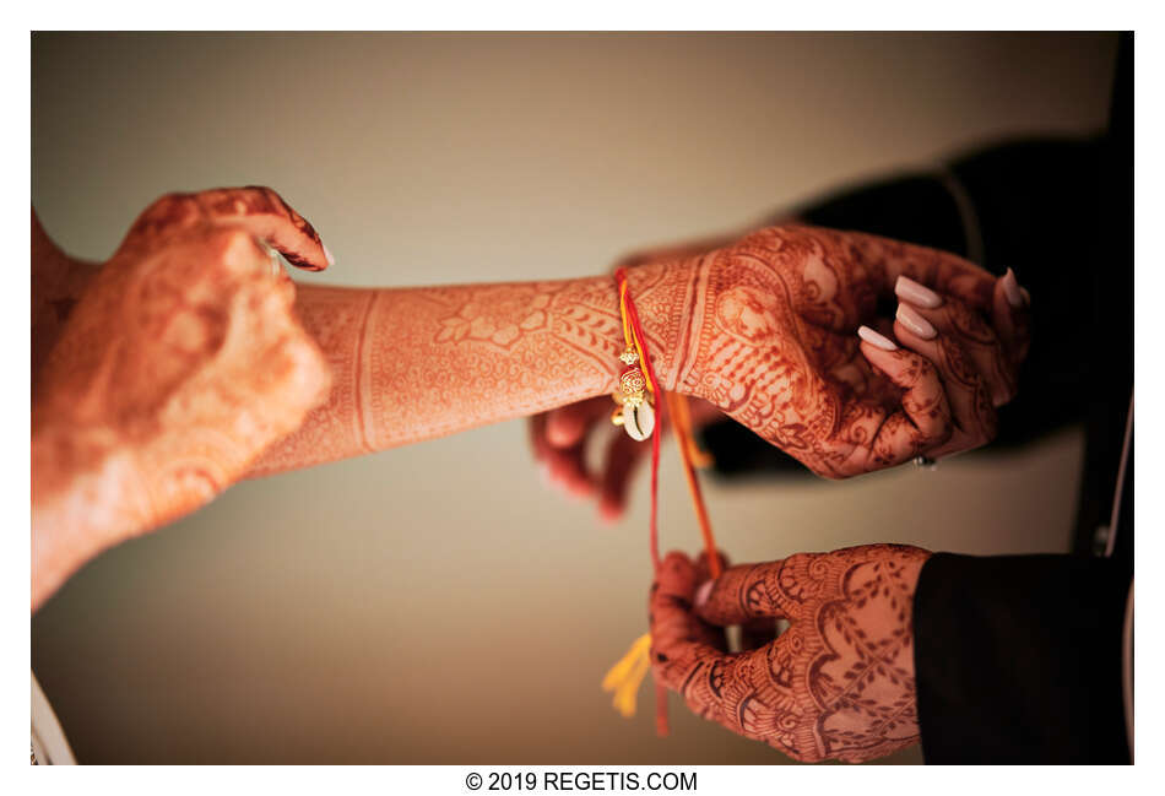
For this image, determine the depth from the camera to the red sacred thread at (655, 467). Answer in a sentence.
The camera is 0.423 meters from the red sacred thread at (655, 467).

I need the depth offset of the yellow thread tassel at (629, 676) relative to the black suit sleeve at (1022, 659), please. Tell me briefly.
0.139 meters more distance.

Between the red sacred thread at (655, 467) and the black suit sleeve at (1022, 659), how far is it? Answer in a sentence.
That's roughly 0.164 meters.

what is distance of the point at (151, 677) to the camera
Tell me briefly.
Maybe 0.475 meters.

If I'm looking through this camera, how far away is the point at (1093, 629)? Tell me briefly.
0.345 meters from the camera.

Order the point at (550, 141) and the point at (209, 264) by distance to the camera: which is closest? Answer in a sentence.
I'd say the point at (209, 264).

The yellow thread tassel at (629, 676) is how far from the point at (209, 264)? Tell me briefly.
Roughly 0.292 meters in a straight line.

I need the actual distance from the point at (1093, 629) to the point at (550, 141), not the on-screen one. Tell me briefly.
Estimated: 0.322 meters.

